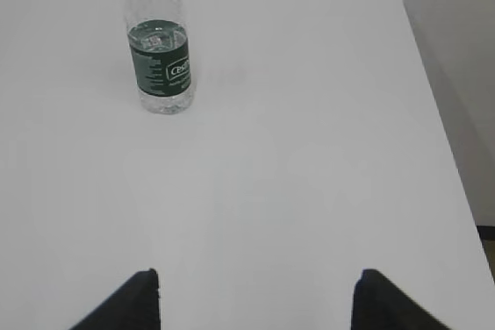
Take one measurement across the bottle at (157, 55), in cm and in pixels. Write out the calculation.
Actual size ≈ 5.6 cm
Endpoints: (132, 59), (189, 51)
Size in pixels = √((189 − 132)² + (59 − 51)²) = 58 px
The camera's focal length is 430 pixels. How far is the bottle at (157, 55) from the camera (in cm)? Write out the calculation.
Distance from the camera = focal length × actual size / size in pixels = 430 × 5.6 / 58 = 41.5 cm
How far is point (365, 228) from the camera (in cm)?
40.5
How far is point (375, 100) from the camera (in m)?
0.52
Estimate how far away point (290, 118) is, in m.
0.49
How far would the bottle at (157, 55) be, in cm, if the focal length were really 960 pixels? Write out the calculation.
Distance from the camera = focal length × actual size / size in pixels = 960 × 5.6 / 58 = 92.7 cm
